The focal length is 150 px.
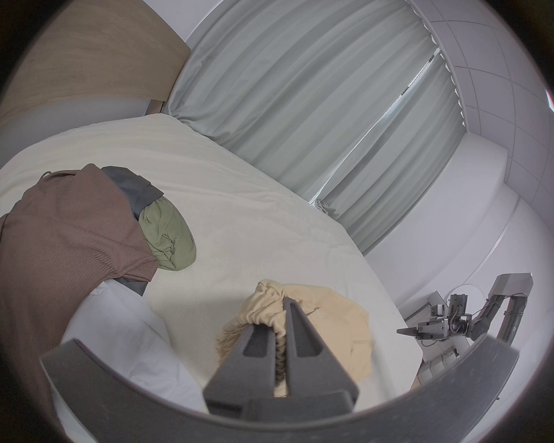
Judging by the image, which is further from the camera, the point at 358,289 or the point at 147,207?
the point at 358,289

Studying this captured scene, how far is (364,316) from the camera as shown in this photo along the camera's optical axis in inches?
11.98

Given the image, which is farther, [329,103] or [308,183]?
[308,183]

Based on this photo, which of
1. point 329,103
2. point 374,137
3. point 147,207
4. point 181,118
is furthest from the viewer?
point 374,137

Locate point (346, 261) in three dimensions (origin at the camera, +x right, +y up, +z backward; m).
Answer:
(0.407, -0.232, -0.807)

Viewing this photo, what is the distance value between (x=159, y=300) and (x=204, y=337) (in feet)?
0.280

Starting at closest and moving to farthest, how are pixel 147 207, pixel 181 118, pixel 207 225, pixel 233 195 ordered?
1. pixel 147 207
2. pixel 207 225
3. pixel 233 195
4. pixel 181 118

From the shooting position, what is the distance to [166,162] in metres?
0.405

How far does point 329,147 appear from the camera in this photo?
1115 millimetres

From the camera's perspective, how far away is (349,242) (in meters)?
1.283

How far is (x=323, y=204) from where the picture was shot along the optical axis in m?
1.461

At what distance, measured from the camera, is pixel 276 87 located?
2.646 ft

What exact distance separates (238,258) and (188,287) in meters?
0.137

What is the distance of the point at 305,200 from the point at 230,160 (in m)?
0.759

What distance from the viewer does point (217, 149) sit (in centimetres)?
84.9

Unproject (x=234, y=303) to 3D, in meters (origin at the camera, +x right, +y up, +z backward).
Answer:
(-0.077, -0.149, -0.246)

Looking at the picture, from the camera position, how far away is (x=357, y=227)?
1684mm

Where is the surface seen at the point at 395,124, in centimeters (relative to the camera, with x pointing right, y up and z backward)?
(110.0, 90.4, -99.2)

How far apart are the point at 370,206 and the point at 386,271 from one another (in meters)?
1.005

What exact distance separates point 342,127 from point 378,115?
0.395m

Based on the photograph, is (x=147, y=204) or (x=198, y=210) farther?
(x=198, y=210)

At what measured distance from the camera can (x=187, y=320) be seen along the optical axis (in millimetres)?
171

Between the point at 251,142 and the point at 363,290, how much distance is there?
118.3 cm
